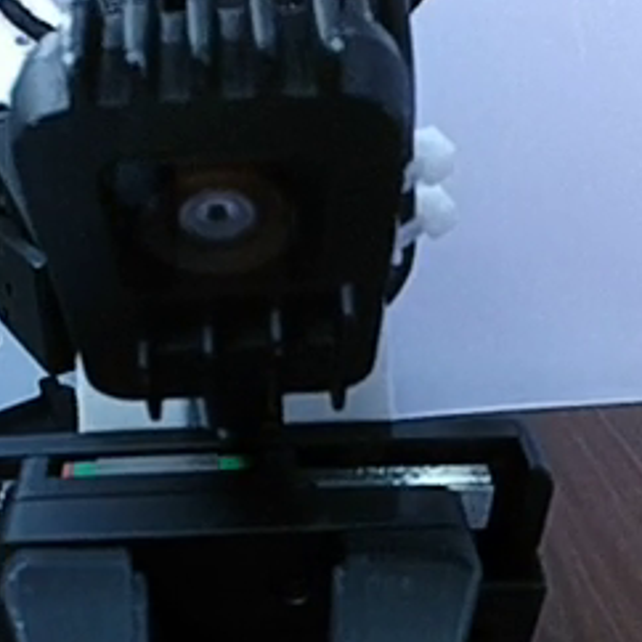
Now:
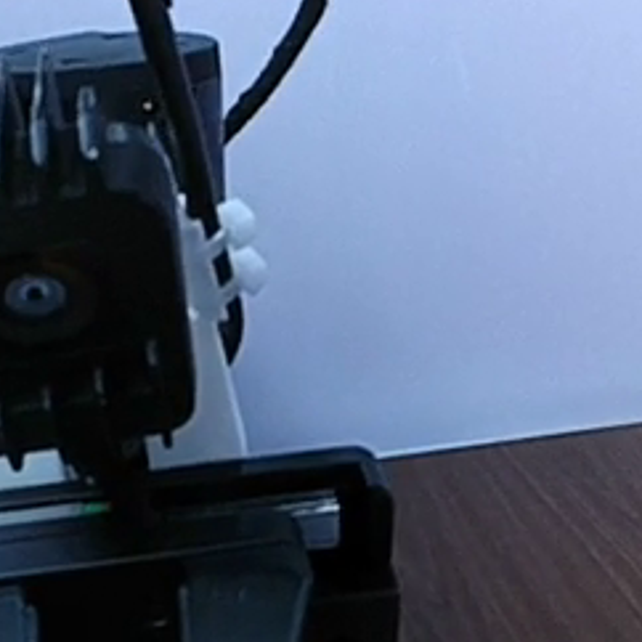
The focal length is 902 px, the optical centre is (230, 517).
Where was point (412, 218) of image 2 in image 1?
[518, 168]
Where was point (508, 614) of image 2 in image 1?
[596, 583]
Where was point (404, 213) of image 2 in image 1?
[510, 162]
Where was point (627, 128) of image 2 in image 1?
out of view
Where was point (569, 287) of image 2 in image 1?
out of view
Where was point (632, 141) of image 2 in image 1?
out of view
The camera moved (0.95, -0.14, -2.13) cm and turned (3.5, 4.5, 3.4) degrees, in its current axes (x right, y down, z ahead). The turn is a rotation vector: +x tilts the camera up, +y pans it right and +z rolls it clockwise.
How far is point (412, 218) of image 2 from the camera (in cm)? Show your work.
Match in image 1: (518, 168)
Lens distortion: too large to triangulate
Depth by eye: about 69.3 cm
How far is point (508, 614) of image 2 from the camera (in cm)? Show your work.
Match in image 1: (596, 583)
Lens distortion: too large to triangulate
Depth by eye: about 58.6 cm
